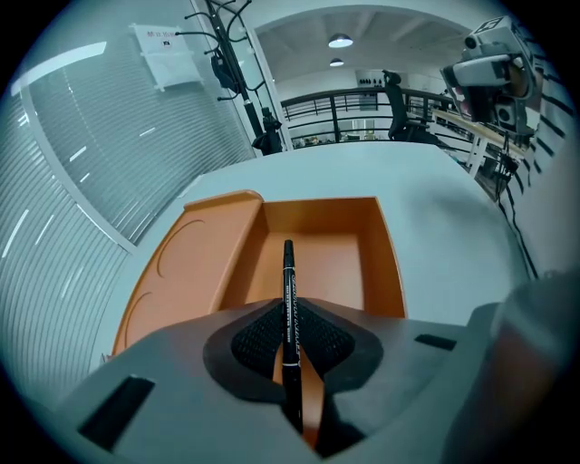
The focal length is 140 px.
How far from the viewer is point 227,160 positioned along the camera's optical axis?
0.84 metres

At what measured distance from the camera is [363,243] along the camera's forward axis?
0.15m

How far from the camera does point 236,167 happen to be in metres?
0.49

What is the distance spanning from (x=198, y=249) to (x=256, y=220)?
0.07 m

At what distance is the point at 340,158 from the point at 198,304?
1.295 feet

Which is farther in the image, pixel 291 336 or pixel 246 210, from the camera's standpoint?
pixel 246 210

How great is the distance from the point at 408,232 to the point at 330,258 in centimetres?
11.7

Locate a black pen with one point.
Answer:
(288, 312)

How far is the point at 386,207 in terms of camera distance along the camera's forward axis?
186mm

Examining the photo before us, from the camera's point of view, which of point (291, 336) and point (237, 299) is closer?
point (291, 336)

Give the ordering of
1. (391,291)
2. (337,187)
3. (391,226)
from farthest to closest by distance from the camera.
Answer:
1. (337,187)
2. (391,226)
3. (391,291)

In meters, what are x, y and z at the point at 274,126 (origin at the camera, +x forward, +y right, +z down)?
(0.632, -0.081, -0.573)

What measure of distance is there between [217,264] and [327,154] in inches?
15.14

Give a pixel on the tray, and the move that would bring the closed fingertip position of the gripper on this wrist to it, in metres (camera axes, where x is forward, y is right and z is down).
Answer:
[317, 257], offset (0.044, 0.025, -0.024)

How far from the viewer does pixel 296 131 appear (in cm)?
218.0

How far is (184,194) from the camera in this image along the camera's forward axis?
49.9cm

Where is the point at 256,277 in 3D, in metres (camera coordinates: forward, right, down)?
(0.148, -0.038, 0.052)

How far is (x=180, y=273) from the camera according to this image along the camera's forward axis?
11.2cm

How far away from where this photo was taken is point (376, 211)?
0.389 feet
